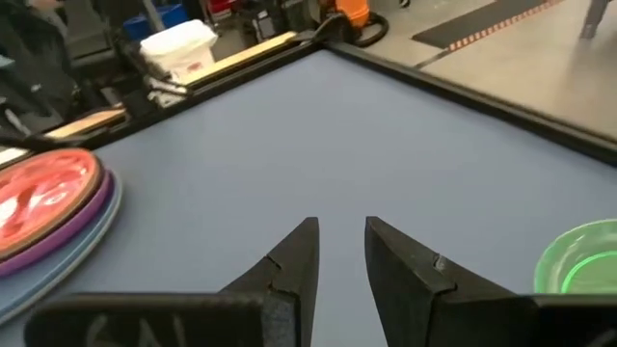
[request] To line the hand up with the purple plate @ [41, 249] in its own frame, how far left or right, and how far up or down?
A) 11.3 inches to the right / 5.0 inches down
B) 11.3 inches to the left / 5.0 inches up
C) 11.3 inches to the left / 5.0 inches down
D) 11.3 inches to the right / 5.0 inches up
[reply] C
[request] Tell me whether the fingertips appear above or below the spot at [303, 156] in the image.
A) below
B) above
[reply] A
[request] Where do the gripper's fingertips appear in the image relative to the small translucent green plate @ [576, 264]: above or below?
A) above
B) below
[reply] A
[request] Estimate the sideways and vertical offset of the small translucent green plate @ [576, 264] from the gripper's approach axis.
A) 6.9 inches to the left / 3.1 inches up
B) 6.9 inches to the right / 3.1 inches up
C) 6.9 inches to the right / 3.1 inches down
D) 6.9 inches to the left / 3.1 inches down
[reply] C
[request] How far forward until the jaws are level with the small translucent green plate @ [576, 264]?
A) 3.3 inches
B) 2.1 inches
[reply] A
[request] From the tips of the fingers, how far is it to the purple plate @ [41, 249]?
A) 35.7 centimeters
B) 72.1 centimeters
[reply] A
